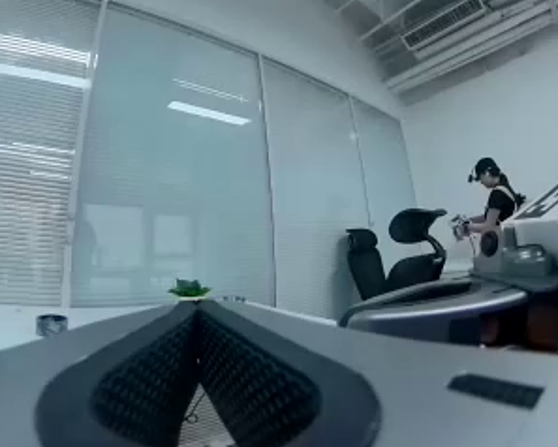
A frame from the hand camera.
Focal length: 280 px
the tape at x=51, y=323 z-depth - 59 centimetres.
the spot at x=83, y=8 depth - 91 centimetres.
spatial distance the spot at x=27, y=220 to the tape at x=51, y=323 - 50 centimetres.
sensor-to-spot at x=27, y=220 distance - 80 centimetres.
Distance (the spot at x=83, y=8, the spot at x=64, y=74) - 44 centimetres.
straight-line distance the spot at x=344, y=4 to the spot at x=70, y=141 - 295 centimetres.
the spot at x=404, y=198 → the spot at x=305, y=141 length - 148 centimetres.
